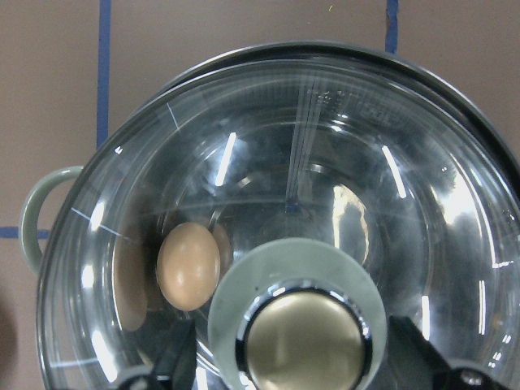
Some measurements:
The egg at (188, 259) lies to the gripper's left.
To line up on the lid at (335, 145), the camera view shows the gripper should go up.
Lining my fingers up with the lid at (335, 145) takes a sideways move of 0.04 metres to the right.
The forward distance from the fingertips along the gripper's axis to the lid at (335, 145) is 0.11 metres.
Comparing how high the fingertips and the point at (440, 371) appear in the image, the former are higher.
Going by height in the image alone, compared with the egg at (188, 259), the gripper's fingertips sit lower.
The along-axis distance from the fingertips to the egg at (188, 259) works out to 0.09 metres.
